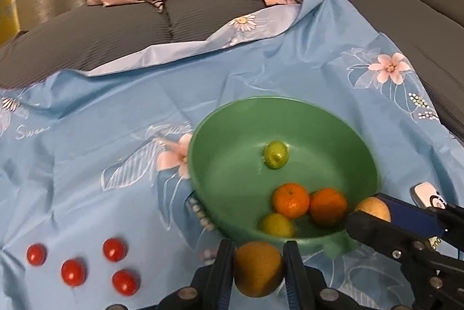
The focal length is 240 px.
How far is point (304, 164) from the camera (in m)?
0.34
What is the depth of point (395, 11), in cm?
53.0
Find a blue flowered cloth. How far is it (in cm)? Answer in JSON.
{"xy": [102, 126], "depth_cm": 35.4}
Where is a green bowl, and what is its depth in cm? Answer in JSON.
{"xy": [221, 150], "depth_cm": 30.1}
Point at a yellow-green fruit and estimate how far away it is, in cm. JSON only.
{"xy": [276, 226], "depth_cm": 24.3}
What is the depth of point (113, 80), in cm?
41.2
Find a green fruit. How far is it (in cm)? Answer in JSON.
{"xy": [276, 154], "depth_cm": 30.9}
